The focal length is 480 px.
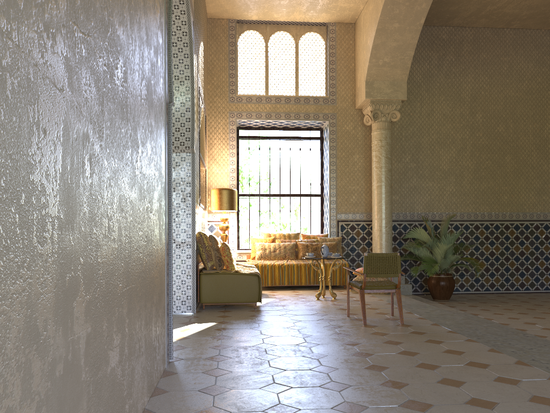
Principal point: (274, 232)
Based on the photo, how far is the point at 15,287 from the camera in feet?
5.66

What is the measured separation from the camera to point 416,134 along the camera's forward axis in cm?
1473

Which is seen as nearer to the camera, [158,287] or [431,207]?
[158,287]

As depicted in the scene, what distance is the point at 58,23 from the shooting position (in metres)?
2.15

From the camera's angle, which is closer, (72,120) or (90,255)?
(72,120)

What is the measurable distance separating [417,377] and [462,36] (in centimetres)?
1321

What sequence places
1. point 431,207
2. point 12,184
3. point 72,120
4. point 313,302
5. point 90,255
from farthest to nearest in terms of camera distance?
point 431,207, point 313,302, point 90,255, point 72,120, point 12,184

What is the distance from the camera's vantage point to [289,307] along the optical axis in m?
9.86

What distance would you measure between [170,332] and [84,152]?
3612mm

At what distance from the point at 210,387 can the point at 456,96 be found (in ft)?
43.5

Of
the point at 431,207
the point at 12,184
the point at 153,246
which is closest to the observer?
the point at 12,184

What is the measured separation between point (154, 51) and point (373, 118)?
9.85 metres

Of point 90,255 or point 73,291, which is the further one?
point 90,255

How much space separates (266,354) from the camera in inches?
239

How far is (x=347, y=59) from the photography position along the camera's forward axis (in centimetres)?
1455

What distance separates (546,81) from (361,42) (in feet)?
20.6

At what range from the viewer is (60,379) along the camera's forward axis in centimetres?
217

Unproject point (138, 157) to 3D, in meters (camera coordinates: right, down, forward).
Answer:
(-1.13, -0.63, 3.95)

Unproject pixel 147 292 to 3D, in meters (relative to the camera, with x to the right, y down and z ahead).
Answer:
(-1.16, 0.54, 4.32)

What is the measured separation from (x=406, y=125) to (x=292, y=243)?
5.17m

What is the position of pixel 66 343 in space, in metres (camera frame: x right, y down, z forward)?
(-0.98, 0.52, 2.24)

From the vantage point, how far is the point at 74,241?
7.75 feet

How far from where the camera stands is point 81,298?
8.07ft
